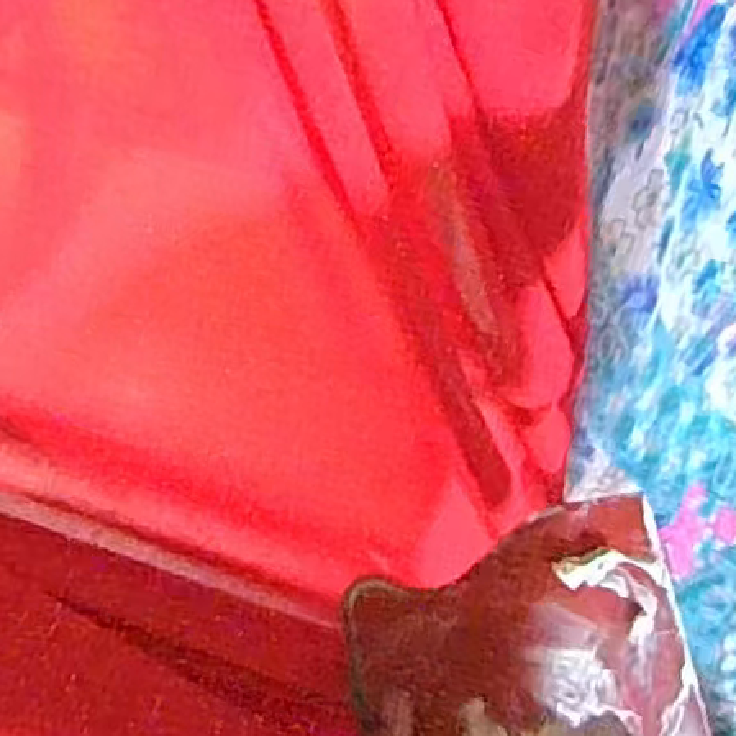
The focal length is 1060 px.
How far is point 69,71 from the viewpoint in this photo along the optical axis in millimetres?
273

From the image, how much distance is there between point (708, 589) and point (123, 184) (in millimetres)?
508

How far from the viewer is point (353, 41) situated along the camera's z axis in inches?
13.50

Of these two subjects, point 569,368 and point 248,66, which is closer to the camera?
point 248,66

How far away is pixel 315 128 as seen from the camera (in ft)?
1.15

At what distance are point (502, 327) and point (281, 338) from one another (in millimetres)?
135

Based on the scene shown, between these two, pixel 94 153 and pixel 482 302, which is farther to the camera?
pixel 482 302

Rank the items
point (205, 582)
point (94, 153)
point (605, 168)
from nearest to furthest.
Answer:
point (94, 153) < point (205, 582) < point (605, 168)

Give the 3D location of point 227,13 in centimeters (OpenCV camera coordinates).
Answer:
(-3.8, -9.6, 30.2)

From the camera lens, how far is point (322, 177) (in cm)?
36.7

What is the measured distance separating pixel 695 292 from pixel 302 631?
0.838 feet

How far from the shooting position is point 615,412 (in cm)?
54.3

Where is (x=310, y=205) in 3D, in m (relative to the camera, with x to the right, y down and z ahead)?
(-0.019, -0.055, 0.372)

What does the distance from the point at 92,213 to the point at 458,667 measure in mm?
249

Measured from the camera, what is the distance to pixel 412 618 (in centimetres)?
45.3

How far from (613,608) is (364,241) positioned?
0.19m

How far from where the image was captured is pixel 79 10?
26.6cm

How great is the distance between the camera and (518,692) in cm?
43.8

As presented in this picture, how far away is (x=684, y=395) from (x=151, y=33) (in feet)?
1.23

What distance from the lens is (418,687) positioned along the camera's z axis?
1.444 ft

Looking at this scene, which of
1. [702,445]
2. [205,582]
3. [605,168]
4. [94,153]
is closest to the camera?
[94,153]

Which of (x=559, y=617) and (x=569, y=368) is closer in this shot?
(x=559, y=617)

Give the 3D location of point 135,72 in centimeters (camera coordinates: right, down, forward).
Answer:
(-6.1, -7.7, 28.9)
